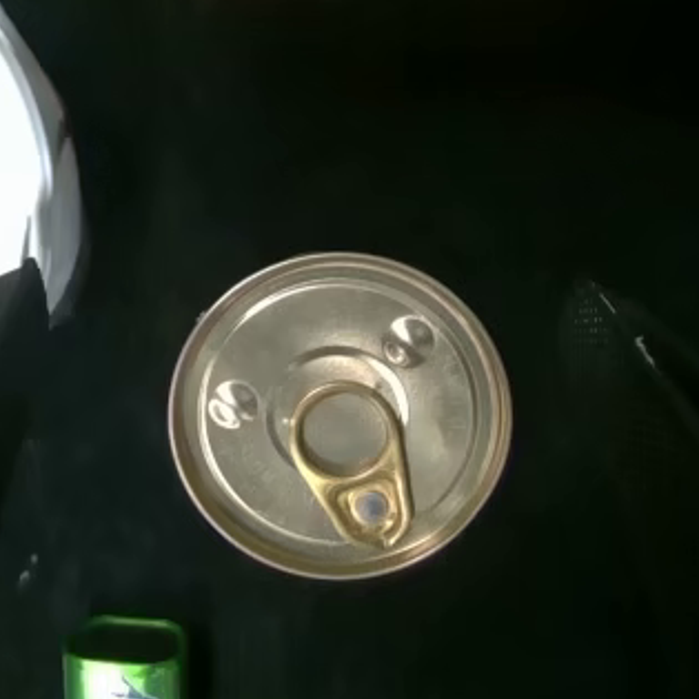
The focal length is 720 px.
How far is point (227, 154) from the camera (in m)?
0.165
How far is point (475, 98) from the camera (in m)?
0.157
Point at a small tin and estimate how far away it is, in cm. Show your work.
Position in the image: (338, 393)
Opposite edges: (188, 491), (488, 342)
Size in the image = √((488 - 188)² + (491 - 342)²) = 335 px
Real size ≈ 6.6 cm
Distance = focal length × real size / size in the image = 720 × 6.6 / 335 = 14.2 cm
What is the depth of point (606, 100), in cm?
15.5
